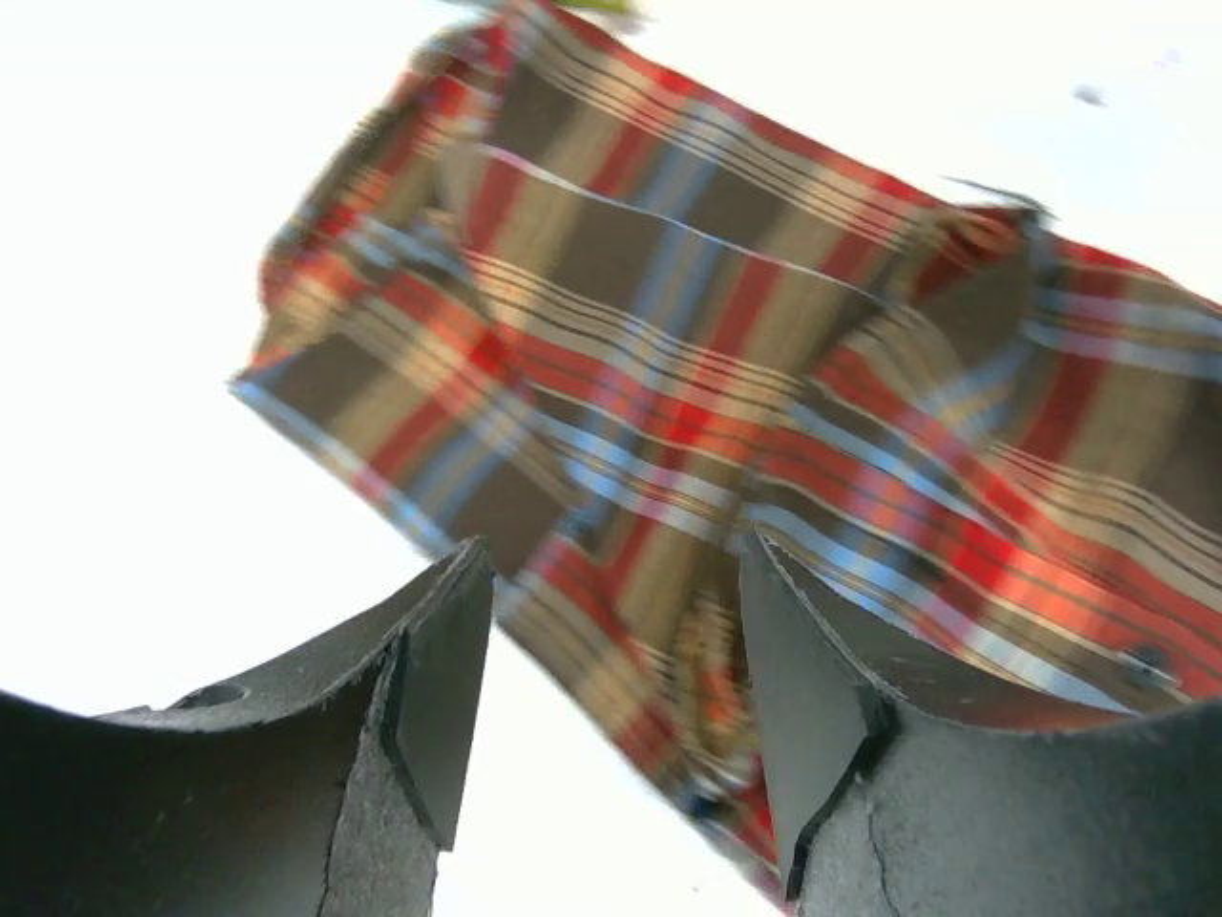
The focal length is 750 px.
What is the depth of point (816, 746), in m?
0.092
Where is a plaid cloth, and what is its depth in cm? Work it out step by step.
Position in the image: (596, 319)
Opposite edges: (545, 665), (972, 209)
Size in pixels = sqrt((972 - 545)^2 + (665 - 209)^2) = 625 px
Physical size: about 23.4 cm
Distance = focal length * physical size / size in pixels = 750 * 23.4 / 625 = 28.1 cm
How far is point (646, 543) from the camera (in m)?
0.278
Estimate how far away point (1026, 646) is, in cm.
20.7
